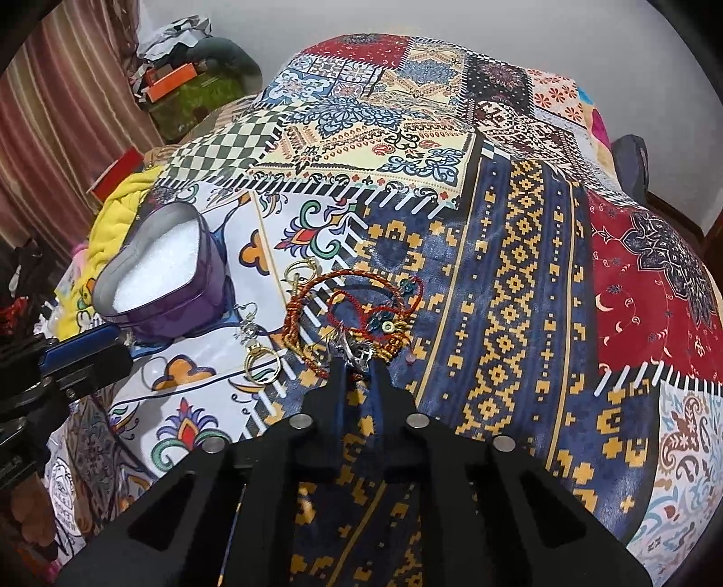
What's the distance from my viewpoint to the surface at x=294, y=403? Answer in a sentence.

The surface at x=294, y=403 has a depth from the camera of 0.120 m.

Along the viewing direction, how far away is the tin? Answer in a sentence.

From the look of it, the tin is 0.143 m from the camera.

